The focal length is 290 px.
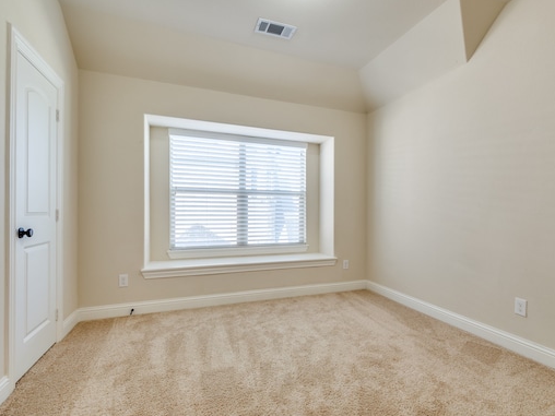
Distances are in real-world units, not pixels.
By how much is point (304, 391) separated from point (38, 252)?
6.50 feet

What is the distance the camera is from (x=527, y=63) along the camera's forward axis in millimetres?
1929

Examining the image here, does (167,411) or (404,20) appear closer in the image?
(167,411)

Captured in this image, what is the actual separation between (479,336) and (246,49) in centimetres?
337

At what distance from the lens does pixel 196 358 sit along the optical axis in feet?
6.69

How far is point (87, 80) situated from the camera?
2839 millimetres

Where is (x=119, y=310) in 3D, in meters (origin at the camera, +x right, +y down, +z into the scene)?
(-1.50, 0.99, 2.87)

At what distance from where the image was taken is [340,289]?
11.8 ft

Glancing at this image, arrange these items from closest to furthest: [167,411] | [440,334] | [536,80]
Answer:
[167,411] → [536,80] → [440,334]

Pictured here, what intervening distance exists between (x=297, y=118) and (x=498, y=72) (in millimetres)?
2011

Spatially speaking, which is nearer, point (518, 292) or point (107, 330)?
point (518, 292)

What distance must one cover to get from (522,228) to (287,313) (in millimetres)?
2131

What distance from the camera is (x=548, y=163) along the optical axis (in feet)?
5.92

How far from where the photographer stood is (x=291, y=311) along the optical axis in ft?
9.59

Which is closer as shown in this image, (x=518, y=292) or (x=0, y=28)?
(x=0, y=28)

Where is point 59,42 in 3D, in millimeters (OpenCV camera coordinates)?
(-1687, -1296, 2411)

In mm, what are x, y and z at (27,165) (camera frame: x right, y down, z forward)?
(-1575, -268, 1965)

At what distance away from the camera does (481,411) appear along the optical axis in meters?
1.37

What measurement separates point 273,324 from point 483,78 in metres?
2.77

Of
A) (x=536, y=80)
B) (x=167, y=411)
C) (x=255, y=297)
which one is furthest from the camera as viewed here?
(x=255, y=297)

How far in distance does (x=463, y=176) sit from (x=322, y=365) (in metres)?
1.97

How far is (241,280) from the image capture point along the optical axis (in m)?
3.25

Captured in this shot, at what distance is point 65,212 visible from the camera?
98.5 inches
